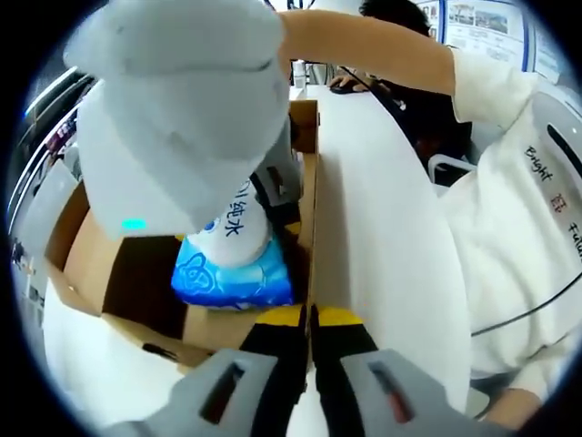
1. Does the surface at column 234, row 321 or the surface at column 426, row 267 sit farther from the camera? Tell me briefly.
The surface at column 426, row 267 is the farther one.
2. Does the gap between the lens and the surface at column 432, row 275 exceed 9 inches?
no
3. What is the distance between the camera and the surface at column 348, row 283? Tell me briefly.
That's 6.9 inches.
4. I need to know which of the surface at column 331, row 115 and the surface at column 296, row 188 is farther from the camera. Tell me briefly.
That's the surface at column 331, row 115.
